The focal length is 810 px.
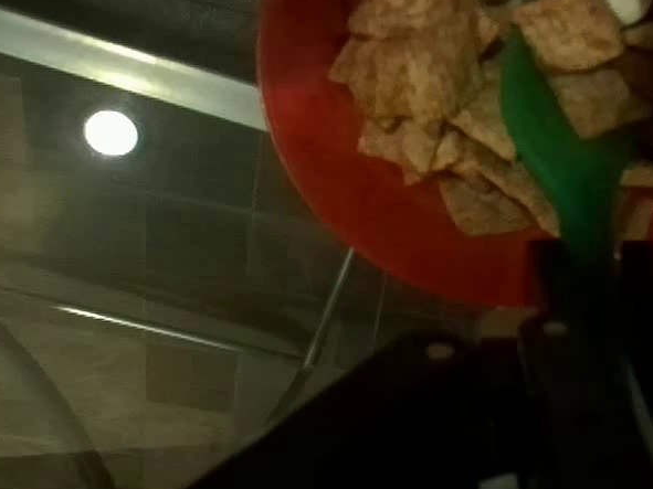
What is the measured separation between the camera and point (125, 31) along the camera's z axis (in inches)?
9.57

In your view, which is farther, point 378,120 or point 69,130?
point 69,130

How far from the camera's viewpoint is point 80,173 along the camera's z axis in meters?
1.235

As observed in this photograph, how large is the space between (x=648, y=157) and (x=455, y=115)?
4.5cm

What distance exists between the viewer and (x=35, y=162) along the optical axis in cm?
123.4

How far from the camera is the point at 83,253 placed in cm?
134.1

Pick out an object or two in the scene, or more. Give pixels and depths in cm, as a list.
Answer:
- pink bowl [325,165]: 19.0 cm
- green spoon [546,130]: 15.5 cm

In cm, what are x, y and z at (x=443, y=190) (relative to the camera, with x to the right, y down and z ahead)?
(3.0, -1.4, 20.5)

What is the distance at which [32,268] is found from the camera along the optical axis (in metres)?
1.373

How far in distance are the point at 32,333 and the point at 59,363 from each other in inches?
3.10

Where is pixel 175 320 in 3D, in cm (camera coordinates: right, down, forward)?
(-24.6, 12.5, 141.5)

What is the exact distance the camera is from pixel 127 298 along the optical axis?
1.396m

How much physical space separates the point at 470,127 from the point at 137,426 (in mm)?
1525

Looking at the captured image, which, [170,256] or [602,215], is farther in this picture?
[170,256]

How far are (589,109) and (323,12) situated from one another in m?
0.063

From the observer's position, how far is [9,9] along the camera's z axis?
23.6 cm

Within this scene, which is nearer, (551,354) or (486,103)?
(551,354)

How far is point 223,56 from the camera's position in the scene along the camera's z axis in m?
0.247
